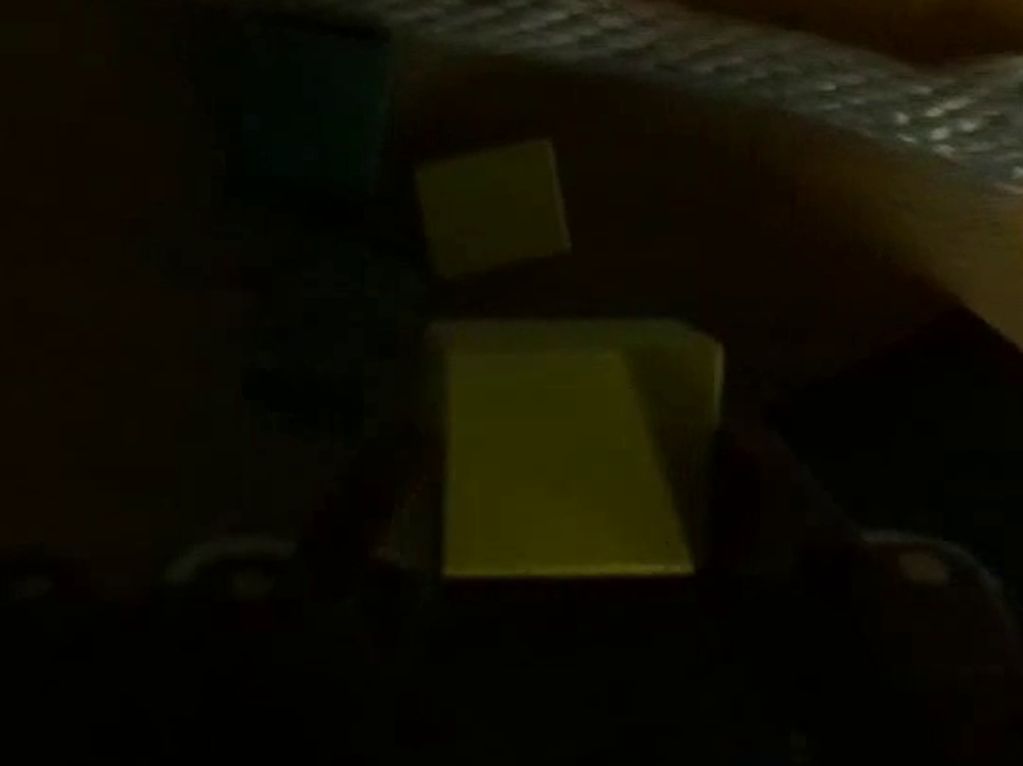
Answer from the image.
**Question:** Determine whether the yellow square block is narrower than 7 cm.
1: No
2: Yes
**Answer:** 2

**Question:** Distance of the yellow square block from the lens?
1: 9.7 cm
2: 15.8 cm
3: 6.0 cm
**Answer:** 2

